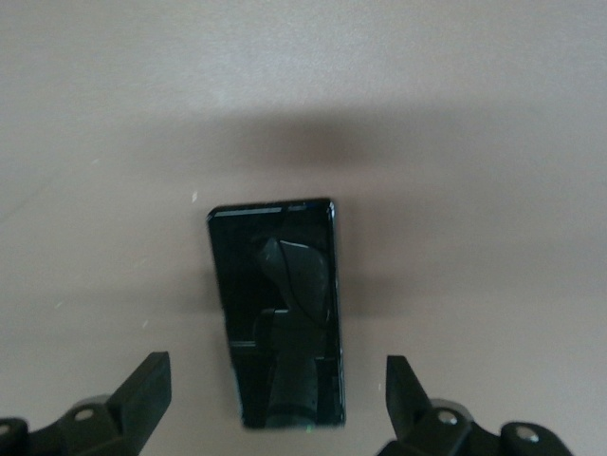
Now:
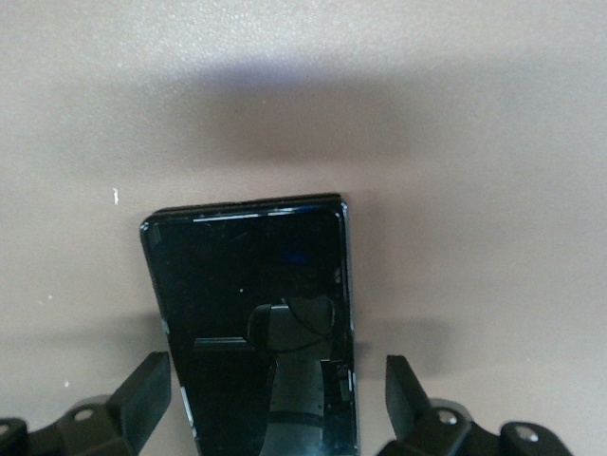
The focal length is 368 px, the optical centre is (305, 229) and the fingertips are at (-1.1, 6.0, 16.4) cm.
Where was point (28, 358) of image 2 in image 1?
[122, 304]
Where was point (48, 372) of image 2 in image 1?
[132, 315]
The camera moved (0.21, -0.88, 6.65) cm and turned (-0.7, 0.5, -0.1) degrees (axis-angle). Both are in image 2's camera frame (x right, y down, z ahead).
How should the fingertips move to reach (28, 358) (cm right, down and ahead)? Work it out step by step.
In image 1: (122, 304)
Lens distortion: small
Without the rotation = (122, 304) rotated by (0.7, -0.5, 0.1) degrees = (118, 299)
Shift in x = 118 - 28 = 90 px
Pixels from centre = 118 - 305 = -187 px
Depth = (focal length * move right - pixels from centre * move ahead) / shift = (368 * 0.21 - (-187) * 6.65) / 90 = (77.28 - (-1243.55)) / 90 = 1320.83 / 90 = 14.7 cm
Right of the camera = (x - centre x) * depth / focal length = (28 - 305) * 14.7 / 368 = -11.1 cm
Down from the camera = (y - centre y) * depth / focal length = (358 - 229) * 14.7 / 368 = 5.2 cm
From the fingertips = (right, down, depth) - fingertips = (-11.1, 5.2, 14.7) - (-1.1, 6.0, 16.4) = (-10.0, -0.8, -1.7) cm
Between the fingers? no
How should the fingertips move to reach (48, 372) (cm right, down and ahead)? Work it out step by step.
In image 1: (132, 315)
Lens distortion: small
Without the rotation = (132, 315) rotated by (0.7, -0.5, 0.1) degrees = (128, 310)
Shift in x = 128 - 48 = 80 px
Pixels from centre = 128 - 305 = -177 px
Depth = (focal length * move right - pixels from centre * move ahead) / shift = (368 * 0.21 - (-177) * 6.65) / 80 = (77.28 - (-1177.05)) / 80 = 1254.33 / 80 = 15.7 cm
Right of the camera: about -11.1 cm
Down from the camera: about 6.2 cm
From the fingertips = (right, down, depth) - fingertips = (-11.1, 6.2, 15.7) - (-1.1, 6.0, 16.4) = (-10.0, 0.2, -0.7) cm
Between the fingers? no
